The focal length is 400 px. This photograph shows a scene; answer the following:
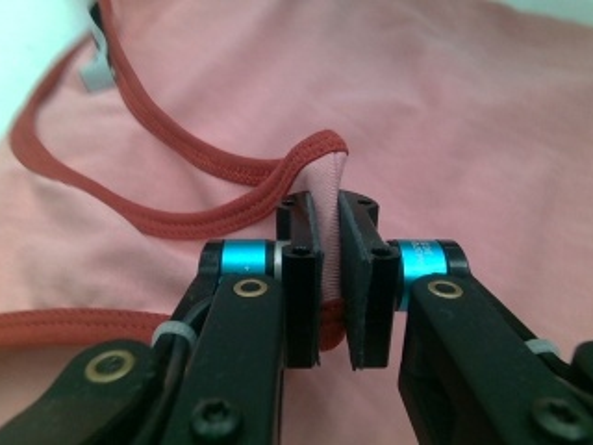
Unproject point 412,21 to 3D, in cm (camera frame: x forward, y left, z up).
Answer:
(23.0, -6.6, 11.5)

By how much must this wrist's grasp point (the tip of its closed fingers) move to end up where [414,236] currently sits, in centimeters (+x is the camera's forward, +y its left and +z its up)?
(4.1, -3.7, 0.1)

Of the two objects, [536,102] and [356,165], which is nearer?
[356,165]

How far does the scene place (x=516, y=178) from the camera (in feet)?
0.56

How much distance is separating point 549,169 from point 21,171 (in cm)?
21.6

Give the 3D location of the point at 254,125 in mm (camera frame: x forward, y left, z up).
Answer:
(179, 19, 44)

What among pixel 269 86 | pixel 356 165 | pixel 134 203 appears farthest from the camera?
pixel 269 86

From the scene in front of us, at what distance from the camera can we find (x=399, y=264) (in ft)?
0.26

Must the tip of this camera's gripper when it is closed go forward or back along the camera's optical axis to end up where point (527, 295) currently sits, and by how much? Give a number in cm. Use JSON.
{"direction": "forward", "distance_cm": 3.1}

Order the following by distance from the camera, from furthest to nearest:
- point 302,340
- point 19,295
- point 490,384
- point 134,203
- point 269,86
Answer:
point 269,86, point 134,203, point 19,295, point 302,340, point 490,384

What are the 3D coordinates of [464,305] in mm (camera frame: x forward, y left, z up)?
(69, -29, -14)

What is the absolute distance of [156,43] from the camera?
20.5cm

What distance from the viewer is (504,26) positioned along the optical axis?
22.0 centimetres

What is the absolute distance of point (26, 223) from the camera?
0.431 ft

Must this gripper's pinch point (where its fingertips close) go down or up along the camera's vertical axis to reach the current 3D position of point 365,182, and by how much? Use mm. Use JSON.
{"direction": "up", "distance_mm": 23}

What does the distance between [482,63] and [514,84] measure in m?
0.02

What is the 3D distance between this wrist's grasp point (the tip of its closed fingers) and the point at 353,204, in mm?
17

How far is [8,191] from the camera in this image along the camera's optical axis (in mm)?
141

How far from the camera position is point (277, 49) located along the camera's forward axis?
0.21 m

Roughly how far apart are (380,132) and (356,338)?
11.9cm

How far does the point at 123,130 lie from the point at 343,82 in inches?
4.18

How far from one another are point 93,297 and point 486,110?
0.610ft

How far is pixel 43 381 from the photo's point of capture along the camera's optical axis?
0.336 feet

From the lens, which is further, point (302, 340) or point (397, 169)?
point (397, 169)

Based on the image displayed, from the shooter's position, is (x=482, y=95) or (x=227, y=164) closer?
(x=227, y=164)

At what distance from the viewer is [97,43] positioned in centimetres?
18.9
